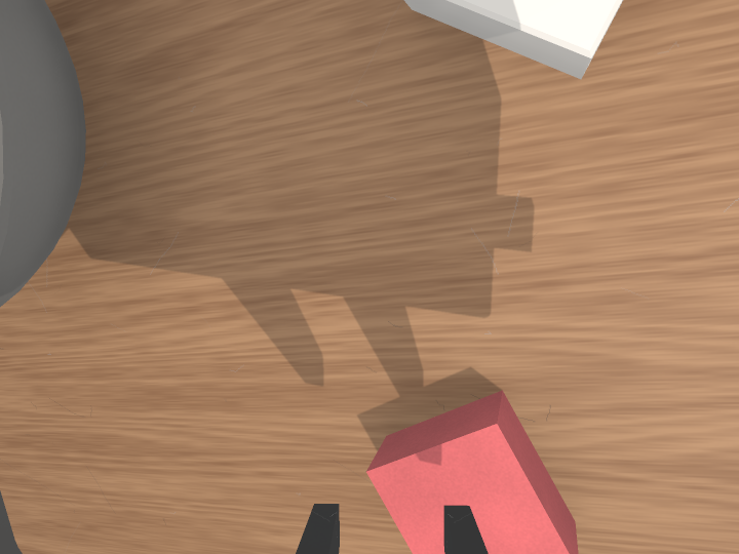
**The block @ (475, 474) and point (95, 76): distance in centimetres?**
16.5

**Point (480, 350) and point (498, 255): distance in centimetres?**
2.7

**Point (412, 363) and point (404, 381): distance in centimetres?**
0.6

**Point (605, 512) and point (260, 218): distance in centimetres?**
12.9

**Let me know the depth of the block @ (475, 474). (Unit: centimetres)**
12.8

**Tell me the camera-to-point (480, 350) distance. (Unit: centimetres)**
14.1

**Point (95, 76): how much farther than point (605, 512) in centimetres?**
2.2

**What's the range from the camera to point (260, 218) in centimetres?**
15.4

